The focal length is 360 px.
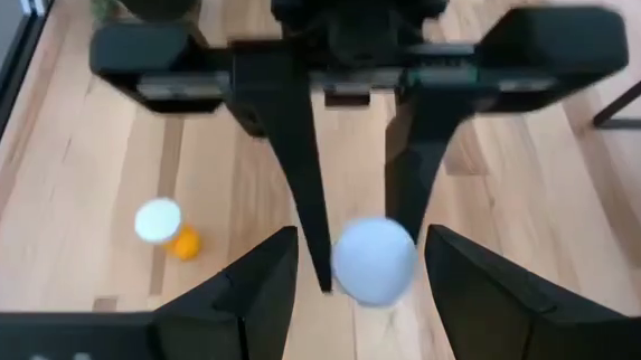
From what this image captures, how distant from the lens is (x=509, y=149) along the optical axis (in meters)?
0.32

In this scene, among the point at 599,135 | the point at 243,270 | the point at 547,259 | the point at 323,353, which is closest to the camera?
the point at 243,270

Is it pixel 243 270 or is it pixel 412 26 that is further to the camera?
pixel 412 26

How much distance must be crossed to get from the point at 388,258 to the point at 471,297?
3.5 centimetres

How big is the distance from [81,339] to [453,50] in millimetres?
135

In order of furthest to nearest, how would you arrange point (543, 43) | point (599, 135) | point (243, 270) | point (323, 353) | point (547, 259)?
point (599, 135) → point (547, 259) → point (323, 353) → point (543, 43) → point (243, 270)

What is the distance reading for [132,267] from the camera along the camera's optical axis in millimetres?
260

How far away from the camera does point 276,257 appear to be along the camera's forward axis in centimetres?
8.2

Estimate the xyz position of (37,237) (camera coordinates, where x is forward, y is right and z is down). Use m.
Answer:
(0.265, -0.204, 0.042)

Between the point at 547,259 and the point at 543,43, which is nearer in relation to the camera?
the point at 543,43

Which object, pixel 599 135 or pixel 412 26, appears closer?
pixel 412 26

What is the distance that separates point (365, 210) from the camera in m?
0.29

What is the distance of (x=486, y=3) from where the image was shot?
40.0cm

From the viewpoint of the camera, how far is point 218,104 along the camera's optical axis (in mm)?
169

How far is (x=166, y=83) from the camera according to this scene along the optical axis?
13.5 cm

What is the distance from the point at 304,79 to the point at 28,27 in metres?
0.37

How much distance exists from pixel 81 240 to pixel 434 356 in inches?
10.36

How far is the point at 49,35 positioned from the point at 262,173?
252 millimetres

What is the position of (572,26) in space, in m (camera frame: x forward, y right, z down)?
(0.119, 0.085, -0.052)

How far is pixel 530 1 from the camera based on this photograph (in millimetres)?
406

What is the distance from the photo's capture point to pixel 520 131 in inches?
12.89

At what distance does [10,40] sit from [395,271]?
41.7cm

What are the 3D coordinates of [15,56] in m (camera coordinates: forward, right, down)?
(0.333, -0.277, -0.112)
